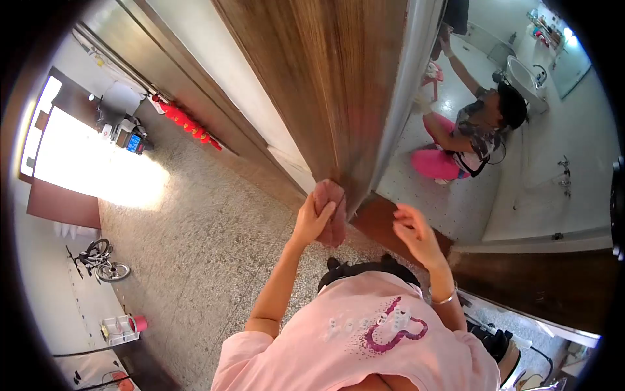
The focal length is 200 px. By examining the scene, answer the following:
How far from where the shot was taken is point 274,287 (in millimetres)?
399

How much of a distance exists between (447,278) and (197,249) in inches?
76.76

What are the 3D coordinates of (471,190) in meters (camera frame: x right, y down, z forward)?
(1.301, -0.152, 1.373)

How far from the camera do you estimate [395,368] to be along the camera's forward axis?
15.9cm

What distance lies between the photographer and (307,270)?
1.471 m

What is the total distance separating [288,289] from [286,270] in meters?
0.051

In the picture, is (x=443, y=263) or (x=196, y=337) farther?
(x=196, y=337)

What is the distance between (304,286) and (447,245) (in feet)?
3.834

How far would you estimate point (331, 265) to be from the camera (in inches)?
57.06

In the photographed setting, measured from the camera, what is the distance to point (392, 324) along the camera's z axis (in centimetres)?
22.8

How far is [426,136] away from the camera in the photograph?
154.5 cm

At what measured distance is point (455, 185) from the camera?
1.432m

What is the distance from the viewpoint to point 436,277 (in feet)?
1.041

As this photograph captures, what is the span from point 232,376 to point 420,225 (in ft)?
1.335

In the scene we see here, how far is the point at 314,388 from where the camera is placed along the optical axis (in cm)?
15.3

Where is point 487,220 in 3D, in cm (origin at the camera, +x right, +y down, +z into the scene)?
(142.4, 10.9, 127.6)

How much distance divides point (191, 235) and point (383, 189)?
71.77 inches

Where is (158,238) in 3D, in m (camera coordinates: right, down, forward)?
(-1.918, 0.360, 1.787)

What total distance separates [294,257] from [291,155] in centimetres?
29.0
